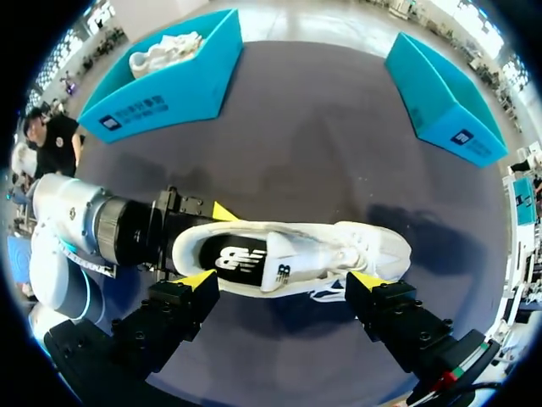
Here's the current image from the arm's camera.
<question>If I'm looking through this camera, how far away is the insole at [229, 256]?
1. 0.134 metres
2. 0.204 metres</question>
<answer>2. 0.204 metres</answer>
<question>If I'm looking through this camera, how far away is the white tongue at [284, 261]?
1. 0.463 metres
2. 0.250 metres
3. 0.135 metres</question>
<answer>3. 0.135 metres</answer>
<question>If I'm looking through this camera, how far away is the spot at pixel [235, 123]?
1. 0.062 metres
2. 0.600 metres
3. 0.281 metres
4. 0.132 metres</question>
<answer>3. 0.281 metres</answer>
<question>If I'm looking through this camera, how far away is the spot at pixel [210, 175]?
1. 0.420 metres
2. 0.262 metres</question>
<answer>2. 0.262 metres</answer>
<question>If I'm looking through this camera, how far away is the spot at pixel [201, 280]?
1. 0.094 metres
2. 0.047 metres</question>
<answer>1. 0.094 metres</answer>
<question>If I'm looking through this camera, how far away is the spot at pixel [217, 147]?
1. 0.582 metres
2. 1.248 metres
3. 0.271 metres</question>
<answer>3. 0.271 metres</answer>
